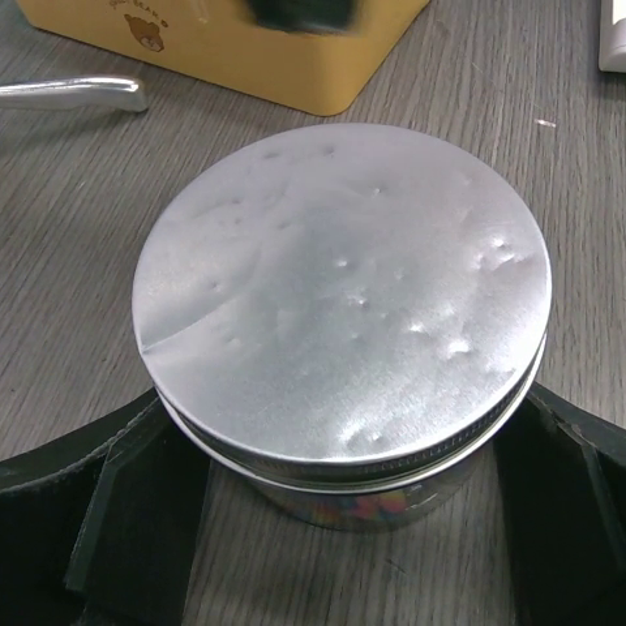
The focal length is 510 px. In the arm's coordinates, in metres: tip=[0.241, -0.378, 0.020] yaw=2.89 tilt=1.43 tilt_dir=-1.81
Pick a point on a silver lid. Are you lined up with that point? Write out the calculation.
Silver lid: at (343, 287)
Where the gripper would land, going straight down: (357, 378)
Gap right in the image ≈ 0.003 m
Gap up in the image ≈ -0.009 m, ignoring height (the point only appears above the landing spot because of the viewpoint)
Image right, in the arm's axes = (cos(yaw), sin(yaw)) = (cos(2.89), sin(2.89)) = (-0.969, 0.249)
Image up, in the arm's axes = (-sin(yaw), cos(yaw)) = (-0.249, -0.969)
Move = gap right · image right + gap up · image up = 0.003 · (-0.969, 0.249) + (-0.009) · (-0.249, -0.969) = (-0.001, 0.009) m
Goal = tip + move = (0.241, -0.378) + (-0.001, 0.009) = (0.240, -0.369) m
Length of the move = √((-0.001)² + 0.009²) = 0.009 m
Lined up (within 0.02 m)? 0.009 < 0.02, so yes
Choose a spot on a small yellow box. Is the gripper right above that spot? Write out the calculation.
Small yellow box: at (206, 39)
Where the gripper would land, going straight down: (357, 378)
Gap right in the image ≈ -0.062 m
Gap up in the image ≈ 0.146 m
Image right, in the arm's axes = (cos(yaw), sin(yaw)) = (cos(2.89), sin(2.89)) = (-0.969, 0.249)
Image up, in the arm's axes = (-sin(yaw), cos(yaw)) = (-0.249, -0.969)
Move = gap right · image right + gap up · image up = -0.062 · (-0.969, 0.249) + 0.146 · (-0.249, -0.969) = (0.024, -0.157) m
Goal = tip + move = (0.241, -0.378) + (0.024, -0.157) = (0.265, -0.535) m
Length of the move = √(0.024² + (-0.157)²) = 0.159 m
Lined up (within 0.02 m)? 0.159 ≥ 0.02, so no
